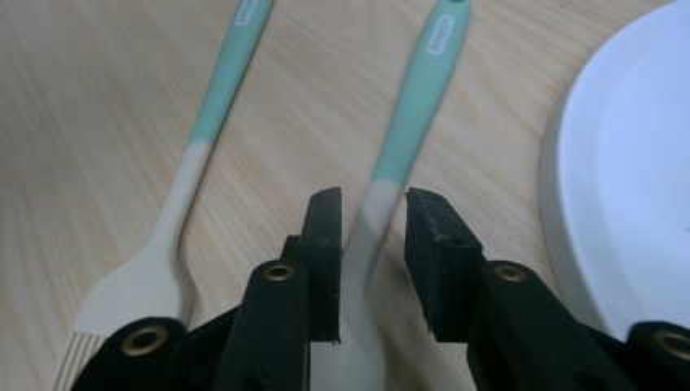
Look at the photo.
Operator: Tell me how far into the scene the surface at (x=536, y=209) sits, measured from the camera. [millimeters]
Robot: 118 mm.
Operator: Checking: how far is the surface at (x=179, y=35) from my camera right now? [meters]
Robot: 0.166 m.
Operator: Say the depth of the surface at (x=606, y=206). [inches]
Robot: 4.2 in.
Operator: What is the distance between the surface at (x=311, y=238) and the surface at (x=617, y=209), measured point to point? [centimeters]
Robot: 9.5 cm.
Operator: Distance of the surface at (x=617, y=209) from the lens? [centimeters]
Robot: 10.5 cm.
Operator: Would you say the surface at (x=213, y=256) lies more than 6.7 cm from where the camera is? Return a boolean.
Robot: True
